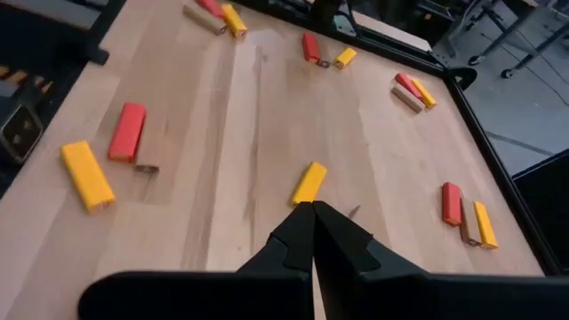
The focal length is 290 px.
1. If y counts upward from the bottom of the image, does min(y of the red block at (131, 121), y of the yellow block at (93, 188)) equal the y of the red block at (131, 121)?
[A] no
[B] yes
[A] no
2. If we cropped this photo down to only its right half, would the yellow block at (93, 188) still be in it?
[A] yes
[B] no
[B] no
